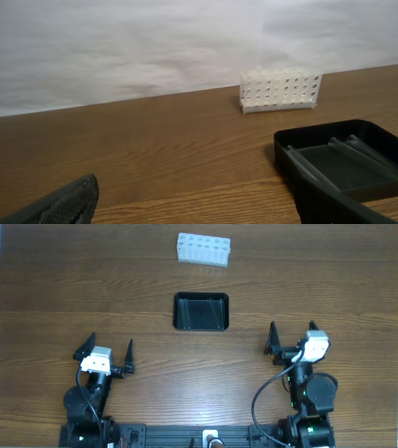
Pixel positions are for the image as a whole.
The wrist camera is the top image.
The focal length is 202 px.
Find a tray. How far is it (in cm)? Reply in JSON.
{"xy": [292, 144], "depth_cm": 36.0}
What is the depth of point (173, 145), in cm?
41.2
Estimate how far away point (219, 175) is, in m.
0.332
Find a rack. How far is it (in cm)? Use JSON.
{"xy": [280, 91], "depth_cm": 47.5}
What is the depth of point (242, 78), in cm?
47.9
